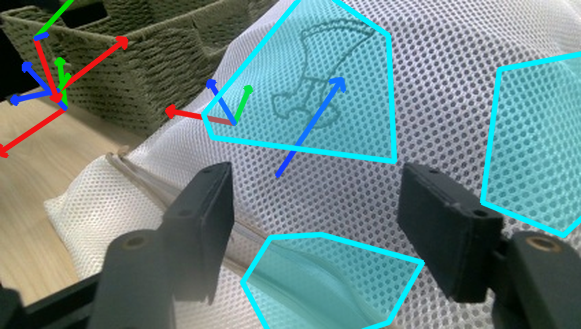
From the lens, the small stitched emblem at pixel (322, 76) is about 18cm away.
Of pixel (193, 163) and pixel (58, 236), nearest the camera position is pixel (193, 163).
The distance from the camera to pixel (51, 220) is 27cm.
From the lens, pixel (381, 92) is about 17cm away.
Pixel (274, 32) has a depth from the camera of 22cm.
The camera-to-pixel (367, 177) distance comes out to 16cm.
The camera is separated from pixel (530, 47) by 15cm.
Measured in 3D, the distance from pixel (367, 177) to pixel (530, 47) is 11cm.
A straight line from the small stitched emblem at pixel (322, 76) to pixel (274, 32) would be 6cm long.
